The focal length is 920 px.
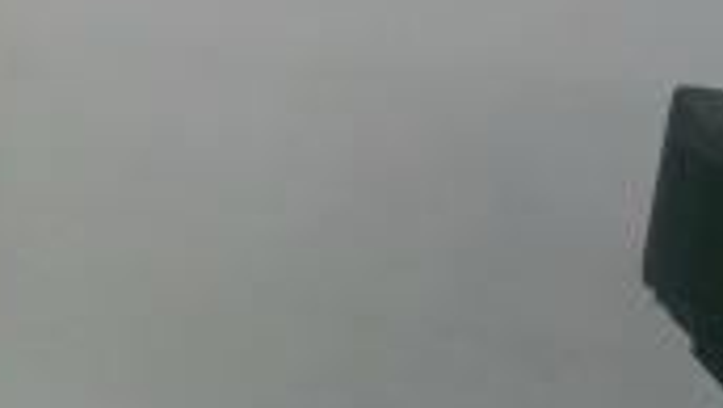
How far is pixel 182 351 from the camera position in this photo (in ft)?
0.60

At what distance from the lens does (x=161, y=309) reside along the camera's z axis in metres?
0.19

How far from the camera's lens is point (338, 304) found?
0.19 m

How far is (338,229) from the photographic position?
7.75 inches

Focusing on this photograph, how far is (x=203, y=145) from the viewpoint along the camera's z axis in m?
0.21

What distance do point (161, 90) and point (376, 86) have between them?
0.170 feet

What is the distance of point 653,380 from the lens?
18.0 cm

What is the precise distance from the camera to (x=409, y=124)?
211 mm

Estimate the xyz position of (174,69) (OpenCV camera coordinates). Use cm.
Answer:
(-4.6, -3.3, 22.1)

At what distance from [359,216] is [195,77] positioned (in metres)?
0.06

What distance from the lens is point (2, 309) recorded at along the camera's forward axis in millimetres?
188

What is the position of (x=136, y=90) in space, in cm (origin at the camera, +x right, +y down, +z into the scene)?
(-5.5, -2.8, 21.8)

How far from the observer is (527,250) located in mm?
194

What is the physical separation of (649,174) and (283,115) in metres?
0.08

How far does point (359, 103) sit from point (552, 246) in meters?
0.05

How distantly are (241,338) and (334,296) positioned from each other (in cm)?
2.1

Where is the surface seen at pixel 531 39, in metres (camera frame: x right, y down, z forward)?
(0.040, -0.039, 0.223)

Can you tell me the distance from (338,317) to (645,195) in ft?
0.23
